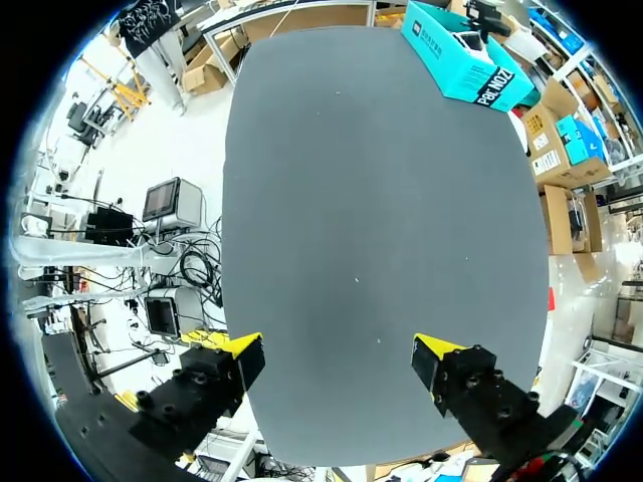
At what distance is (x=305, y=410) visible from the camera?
0.310 metres

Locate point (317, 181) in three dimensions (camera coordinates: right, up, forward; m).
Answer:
(-0.028, 0.121, 0.328)

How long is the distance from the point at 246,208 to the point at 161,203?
855 millimetres

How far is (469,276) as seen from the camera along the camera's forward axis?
1.029 ft

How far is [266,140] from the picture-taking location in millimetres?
335

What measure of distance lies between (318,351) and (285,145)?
358mm

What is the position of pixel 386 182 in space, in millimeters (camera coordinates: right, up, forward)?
(84, 121, 324)

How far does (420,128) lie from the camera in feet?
1.077

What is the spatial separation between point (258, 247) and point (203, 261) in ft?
2.869

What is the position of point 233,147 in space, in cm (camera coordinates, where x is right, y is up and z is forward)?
(-19.7, 21.1, 33.7)

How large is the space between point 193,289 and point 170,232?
1.174 feet

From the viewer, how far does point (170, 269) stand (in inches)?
36.18

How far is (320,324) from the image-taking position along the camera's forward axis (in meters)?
0.317

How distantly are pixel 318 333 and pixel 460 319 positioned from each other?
24.5 centimetres

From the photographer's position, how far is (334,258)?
32.1cm

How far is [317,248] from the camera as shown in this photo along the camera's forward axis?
0.323m

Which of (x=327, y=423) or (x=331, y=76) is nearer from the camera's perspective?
(x=327, y=423)

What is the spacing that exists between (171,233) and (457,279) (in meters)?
1.290

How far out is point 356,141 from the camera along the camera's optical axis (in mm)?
329
